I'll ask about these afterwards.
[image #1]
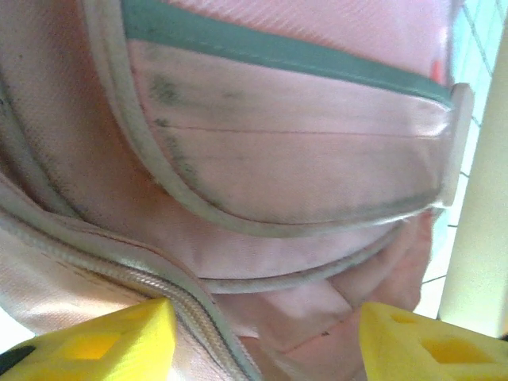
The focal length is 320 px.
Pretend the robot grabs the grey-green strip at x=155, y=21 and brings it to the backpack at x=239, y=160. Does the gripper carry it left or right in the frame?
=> right
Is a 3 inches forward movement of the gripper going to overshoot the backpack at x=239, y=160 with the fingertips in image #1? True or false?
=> true
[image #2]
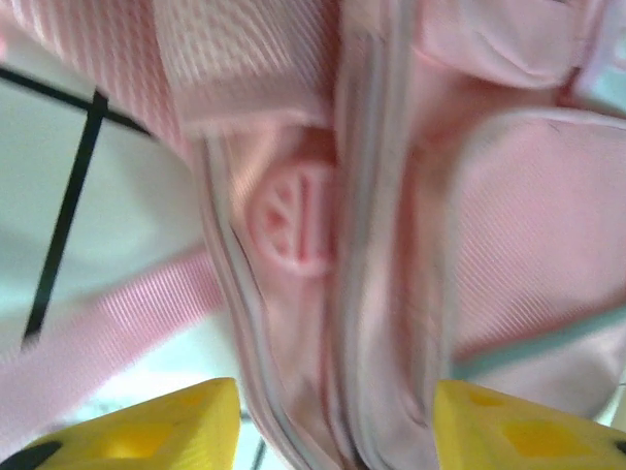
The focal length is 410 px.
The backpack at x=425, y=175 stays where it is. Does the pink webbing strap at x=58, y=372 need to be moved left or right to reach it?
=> right
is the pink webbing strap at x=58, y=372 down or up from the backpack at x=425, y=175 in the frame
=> down
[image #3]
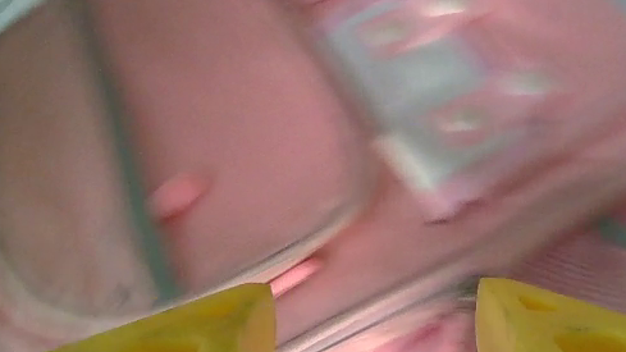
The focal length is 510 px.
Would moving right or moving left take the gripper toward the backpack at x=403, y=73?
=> right
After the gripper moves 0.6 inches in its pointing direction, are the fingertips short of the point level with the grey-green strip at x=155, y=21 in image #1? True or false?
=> true
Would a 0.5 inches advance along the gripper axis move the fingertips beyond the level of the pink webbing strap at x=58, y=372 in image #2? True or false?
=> false
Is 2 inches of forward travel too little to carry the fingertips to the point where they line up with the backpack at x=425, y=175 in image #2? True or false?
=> true
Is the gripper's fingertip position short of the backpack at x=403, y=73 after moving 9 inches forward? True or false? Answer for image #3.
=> false
